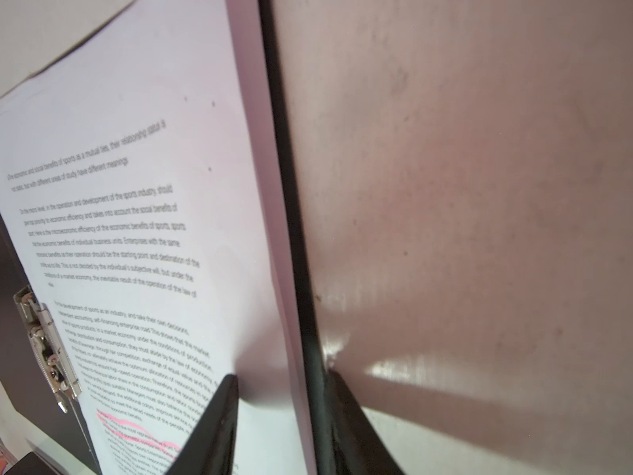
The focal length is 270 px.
Can you tell how far the top sheet located at (126,206) is from the camera, in cm? 9.7
Judging from the image, how far is the top sheet located at (126,206) from the metal clip located at (48,349), in cm? 18.5
camera to the surface at (224,327) distance pls
Report lengths in cm. 10.1
